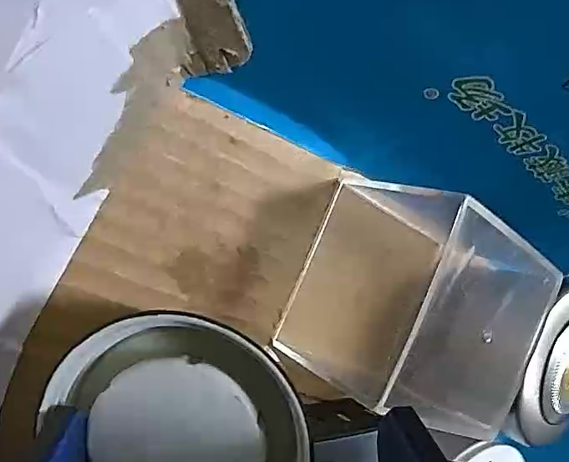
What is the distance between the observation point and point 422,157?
173mm

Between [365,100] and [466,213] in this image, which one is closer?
[466,213]

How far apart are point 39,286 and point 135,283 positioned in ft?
0.097

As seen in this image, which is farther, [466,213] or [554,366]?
[554,366]

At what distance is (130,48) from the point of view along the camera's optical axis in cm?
11.6

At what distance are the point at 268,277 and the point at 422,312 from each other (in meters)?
0.058

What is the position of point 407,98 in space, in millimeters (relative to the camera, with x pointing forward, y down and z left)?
(147, -40, -37)

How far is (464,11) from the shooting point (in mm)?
112

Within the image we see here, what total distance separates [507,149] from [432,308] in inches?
2.63

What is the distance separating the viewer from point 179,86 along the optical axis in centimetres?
14.5

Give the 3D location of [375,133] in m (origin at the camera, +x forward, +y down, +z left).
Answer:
(0.165, -0.032, -0.030)

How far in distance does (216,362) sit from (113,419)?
31 mm

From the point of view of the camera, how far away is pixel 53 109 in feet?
0.337

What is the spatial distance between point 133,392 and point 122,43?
0.085 meters

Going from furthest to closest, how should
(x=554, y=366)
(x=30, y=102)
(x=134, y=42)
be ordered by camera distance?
(x=554, y=366), (x=134, y=42), (x=30, y=102)

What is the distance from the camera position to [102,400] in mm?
114

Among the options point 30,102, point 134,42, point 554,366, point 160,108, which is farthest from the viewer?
point 554,366

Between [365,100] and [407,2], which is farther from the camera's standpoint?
[365,100]

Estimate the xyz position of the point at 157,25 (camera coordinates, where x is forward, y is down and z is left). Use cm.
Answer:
(11.9, -5.2, 3.1)

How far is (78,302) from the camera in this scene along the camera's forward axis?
13.7cm

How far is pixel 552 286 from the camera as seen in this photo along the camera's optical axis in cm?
15.7

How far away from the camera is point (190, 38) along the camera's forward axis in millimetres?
132

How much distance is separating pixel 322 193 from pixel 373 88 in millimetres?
44
